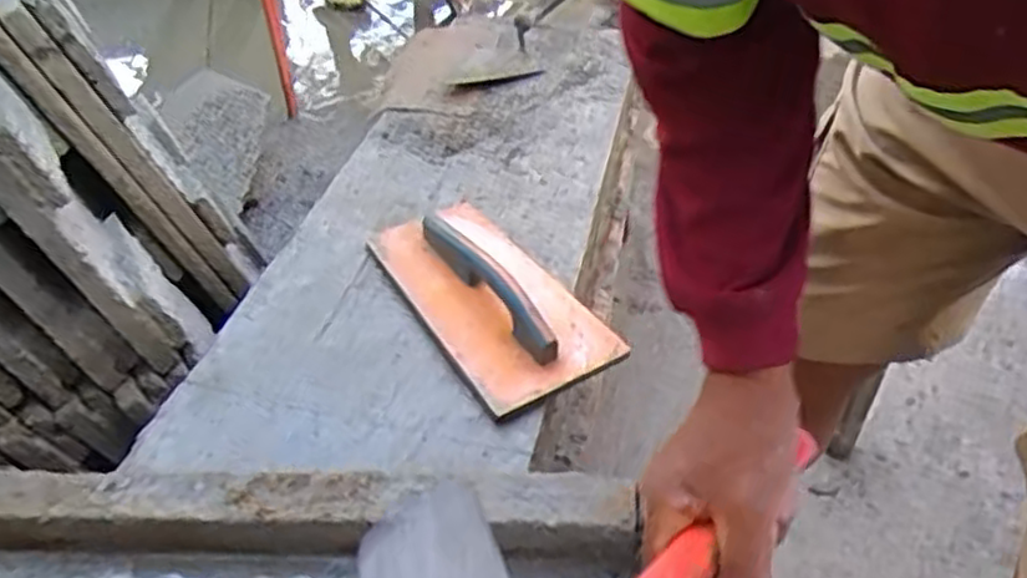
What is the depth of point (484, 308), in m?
0.86
